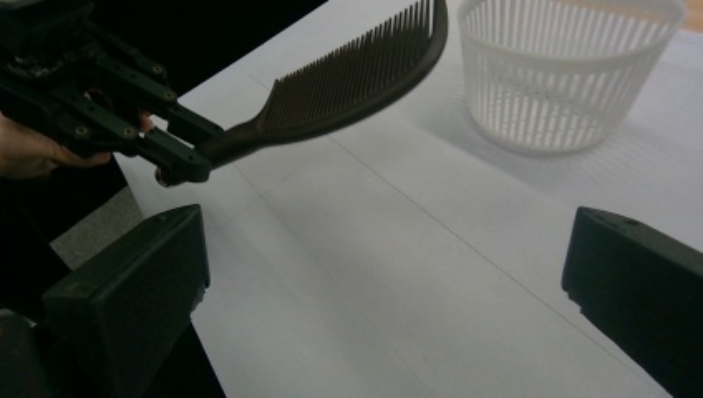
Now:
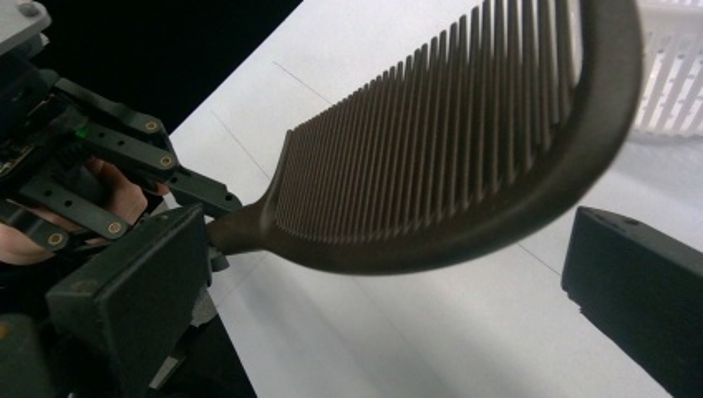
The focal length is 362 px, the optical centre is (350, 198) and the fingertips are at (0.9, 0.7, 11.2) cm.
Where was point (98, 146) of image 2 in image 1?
[114, 75]
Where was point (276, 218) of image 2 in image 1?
[268, 125]
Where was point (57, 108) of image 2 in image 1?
[85, 39]
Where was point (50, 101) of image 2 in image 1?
[80, 33]
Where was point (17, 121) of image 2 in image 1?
[56, 40]
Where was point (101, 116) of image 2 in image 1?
[119, 54]
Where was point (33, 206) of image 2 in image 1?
[63, 105]
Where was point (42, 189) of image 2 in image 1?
[69, 95]
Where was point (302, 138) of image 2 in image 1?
[291, 80]
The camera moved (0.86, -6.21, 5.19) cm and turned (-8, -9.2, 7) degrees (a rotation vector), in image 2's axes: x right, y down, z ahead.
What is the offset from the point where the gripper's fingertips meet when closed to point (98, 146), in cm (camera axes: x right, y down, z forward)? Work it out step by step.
In image 1: (114, 75)
Lens distortion: small
Corrected for the turn = (114, 75) rotated by (8, 9.2, -7) degrees = (165, 56)
Shift in y = 56 - 146 = -90 px
Pixels from centre = 56 - 198 = -142 px
Depth = (focal length * move down - pixels from centre * move ahead) / shift = (362 * (-6.21) - (-142) * 5.19) / (-90) = (-2248.02 - (-736.98)) / (-90) = -1511.04 / (-90) = 16.8 cm
Right of the camera = (x - centre x) * depth / focal length = (98 - 350) * 16.8 / 362 = -11.7 cm
Down from the camera = (y - centre y) * depth / focal length = (146 - 198) * 16.8 / 362 = -2.4 cm
Offset = (right, down, depth) - fingertips = (-11.7, -2.4, 16.8) - (0.9, 0.7, 11.2) = (-12.6, -3.1, 5.6) cm
Between the fingers? no
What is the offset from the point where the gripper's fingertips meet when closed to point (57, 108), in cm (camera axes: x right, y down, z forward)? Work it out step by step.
In image 1: (85, 39)
Lens distortion: small
Corrected for the turn = (85, 39) rotated by (8, 9.2, -7) degrees = (133, 25)
Shift in y = 25 - 108 = -83 px
Pixels from centre = 25 - 198 = -173 px
Depth = (focal length * move down - pixels from centre * move ahead) / shift = (362 * (-6.21) - (-173) * 5.19) / (-83) = (-2248.02 - (-897.87)) / (-83) = -1350.15 / (-83) = 16.3 cm
Right of the camera ~ -13.4 cm
Down from the camera ~ -4.1 cm
Offset = (right, down, depth) - fingertips = (-13.4, -4.1, 16.3) - (0.9, 0.7, 11.2) = (-14.3, -4.8, 5.1) cm
Between the fingers? no
